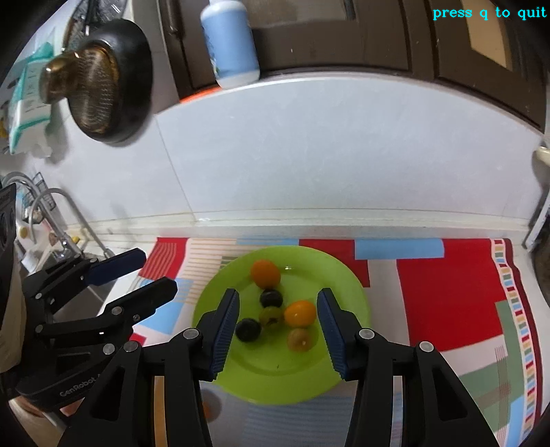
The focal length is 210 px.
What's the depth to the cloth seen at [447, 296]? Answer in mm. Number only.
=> 218
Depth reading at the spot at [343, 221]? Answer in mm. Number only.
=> 303
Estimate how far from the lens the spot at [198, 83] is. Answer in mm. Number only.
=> 251
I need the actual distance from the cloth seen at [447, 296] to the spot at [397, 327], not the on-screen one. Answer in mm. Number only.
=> 96
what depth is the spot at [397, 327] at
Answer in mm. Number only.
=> 212
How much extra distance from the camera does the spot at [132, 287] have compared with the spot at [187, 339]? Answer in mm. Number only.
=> 235
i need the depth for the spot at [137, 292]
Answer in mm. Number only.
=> 103
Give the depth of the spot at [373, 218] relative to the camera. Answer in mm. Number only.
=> 293
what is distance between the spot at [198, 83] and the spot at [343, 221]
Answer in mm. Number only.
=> 316
